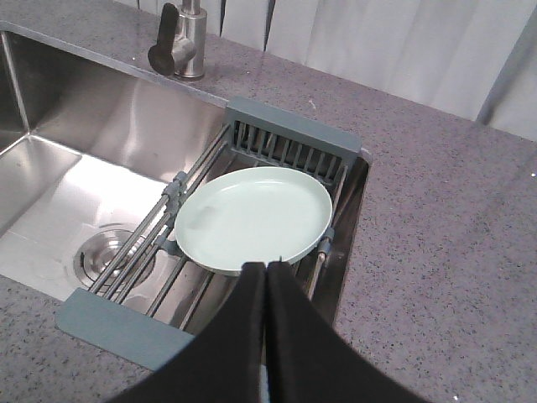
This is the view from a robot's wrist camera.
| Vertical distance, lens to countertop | 31.8 cm |
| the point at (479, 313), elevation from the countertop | 0.0 cm |
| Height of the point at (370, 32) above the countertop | 8.3 cm |
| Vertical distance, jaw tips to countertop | 21.5 cm |
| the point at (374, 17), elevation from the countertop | 10.5 cm |
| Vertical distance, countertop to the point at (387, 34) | 8.7 cm |
